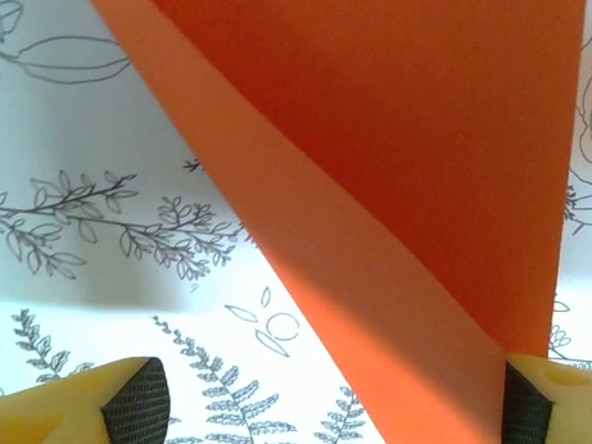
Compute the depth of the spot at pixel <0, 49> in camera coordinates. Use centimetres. 8.9 centimetres.
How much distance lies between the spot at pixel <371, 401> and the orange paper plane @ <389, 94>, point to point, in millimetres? 71 millimetres.
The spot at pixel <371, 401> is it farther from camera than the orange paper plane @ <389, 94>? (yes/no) Yes.
